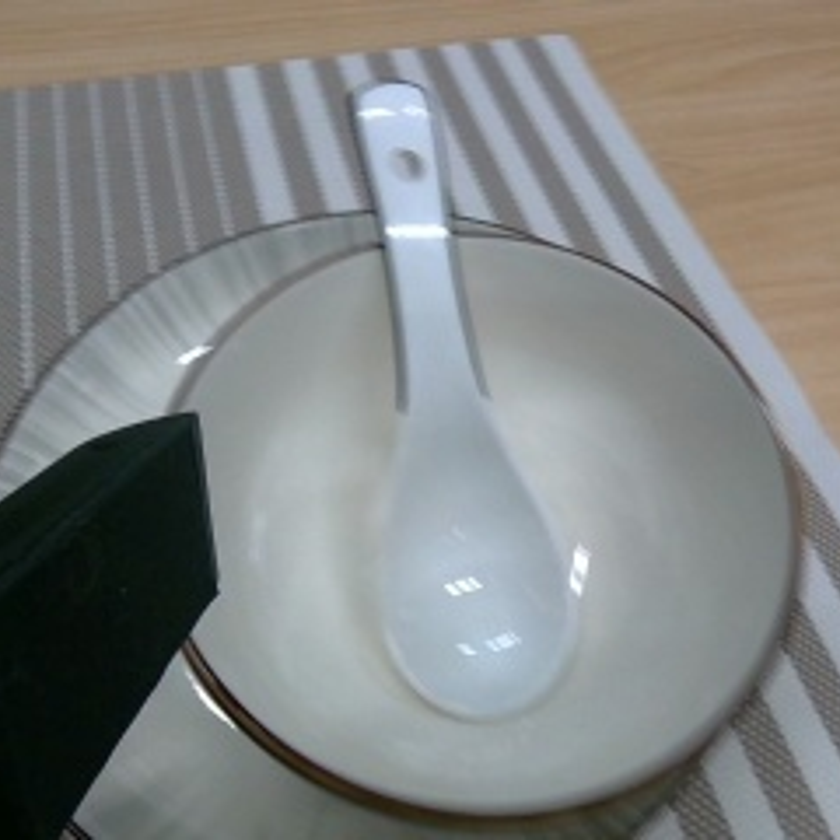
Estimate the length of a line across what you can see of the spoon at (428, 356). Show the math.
Actual size ≈ 13.2 cm
Endpoints: (375, 90), (500, 714)
Size in the image = √((500 - 375)² + (714 - 90)²) = 636 px
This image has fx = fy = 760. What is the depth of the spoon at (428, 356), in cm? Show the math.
Depth = focal length × actual size / size in the image = 760 × 13.2 / 636 = 15.8 cm
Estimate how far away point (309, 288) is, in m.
0.154
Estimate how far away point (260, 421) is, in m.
0.153
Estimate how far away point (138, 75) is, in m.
0.303
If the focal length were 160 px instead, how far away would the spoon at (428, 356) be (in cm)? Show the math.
Depth = focal length × actual size / size in the image = 160 × 13.2 / 636 = 3.3 cm
